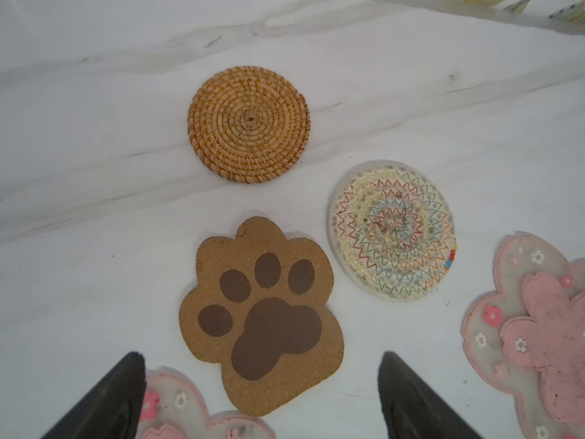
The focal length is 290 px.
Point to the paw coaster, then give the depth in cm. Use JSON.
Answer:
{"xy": [261, 312], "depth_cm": 21.4}

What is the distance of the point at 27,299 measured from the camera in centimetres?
19.2

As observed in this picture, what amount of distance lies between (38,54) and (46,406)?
0.275 m

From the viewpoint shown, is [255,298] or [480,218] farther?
[480,218]

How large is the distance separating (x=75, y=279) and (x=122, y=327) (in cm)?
5.0

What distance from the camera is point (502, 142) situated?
0.949ft

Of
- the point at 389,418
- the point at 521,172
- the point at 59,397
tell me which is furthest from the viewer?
the point at 521,172

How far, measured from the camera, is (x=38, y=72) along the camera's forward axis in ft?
0.762

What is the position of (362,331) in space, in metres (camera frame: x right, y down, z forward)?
(0.050, 0.078, 0.227)

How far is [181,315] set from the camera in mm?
204

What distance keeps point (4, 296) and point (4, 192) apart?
77mm

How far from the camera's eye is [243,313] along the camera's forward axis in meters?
0.212

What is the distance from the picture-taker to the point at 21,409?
17.9cm

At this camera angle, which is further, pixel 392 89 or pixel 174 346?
pixel 392 89

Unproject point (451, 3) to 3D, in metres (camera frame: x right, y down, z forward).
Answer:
(0.181, -0.234, 0.346)

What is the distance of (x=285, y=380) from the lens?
0.207 m

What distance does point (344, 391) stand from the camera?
8.54 inches

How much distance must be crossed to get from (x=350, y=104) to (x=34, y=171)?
27.9 cm
